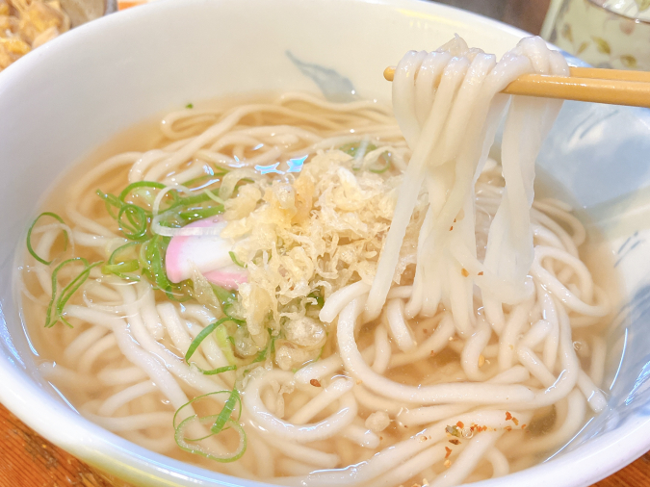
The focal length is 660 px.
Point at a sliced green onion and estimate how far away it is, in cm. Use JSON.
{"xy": [215, 427], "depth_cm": 17.1}
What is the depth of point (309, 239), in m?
0.19
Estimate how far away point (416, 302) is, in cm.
20.0
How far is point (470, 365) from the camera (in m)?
0.19
